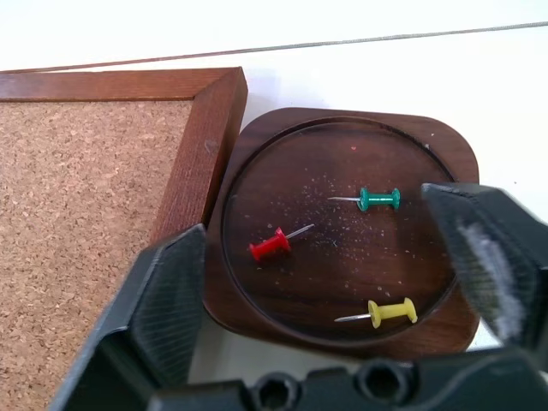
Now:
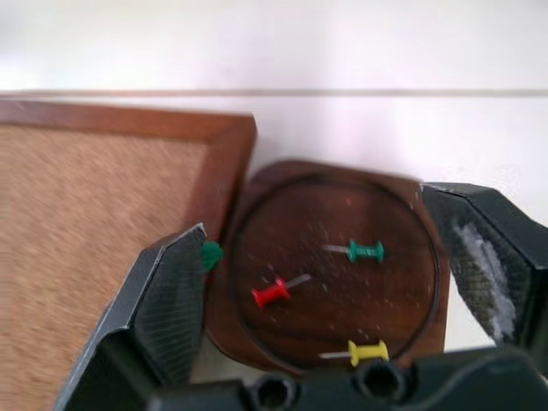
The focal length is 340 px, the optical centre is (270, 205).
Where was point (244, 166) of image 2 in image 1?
[234, 122]
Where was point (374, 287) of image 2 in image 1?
[392, 238]
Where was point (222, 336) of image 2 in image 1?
[219, 307]
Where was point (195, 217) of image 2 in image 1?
[181, 177]
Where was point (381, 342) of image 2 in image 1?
[407, 300]
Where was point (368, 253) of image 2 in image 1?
[382, 199]
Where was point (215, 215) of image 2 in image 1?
[204, 173]
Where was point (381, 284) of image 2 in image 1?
[400, 234]
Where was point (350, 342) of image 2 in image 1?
[370, 302]
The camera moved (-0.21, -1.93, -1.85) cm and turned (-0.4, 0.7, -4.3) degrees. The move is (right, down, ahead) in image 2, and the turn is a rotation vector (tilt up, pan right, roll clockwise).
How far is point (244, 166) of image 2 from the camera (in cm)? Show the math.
Same point in image 1: (234, 122)
Lens distortion: small
With the camera's turn undone = (234, 122) rotated by (0.4, -0.7, 4.3) degrees = (236, 117)
Disparity in y = 117 − 166 = -49 px
Pixels from centre = 117 − 205 = -88 px
Depth = (focal length × move down − pixels from centre × move ahead) ÷ disparity = (340 × (-1.93) − (-88) × (-1.85)) ÷ (-49) = (-656.2 − 162.8) ÷ (-49) = -819 ÷ (-49) = 16.7 cm
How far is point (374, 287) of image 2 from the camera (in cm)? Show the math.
Same point in image 1: (392, 238)
Lens distortion: small
With the camera's turn undone = (392, 238) rotated by (0.4, -0.7, 4.3) degrees = (385, 244)
Disparity in y = 244 − 287 = -43 px
Pixels from centre = 244 − 205 = 39 px
Depth = (focal length × move down − pixels from centre × move ahead) ÷ disparity = (340 × (-1.93) − 39 × (-1.85)) ÷ (-43) = (-656.2 − (-72.15)) ÷ (-43) = -584.05 ÷ (-43) = 13.6 cm
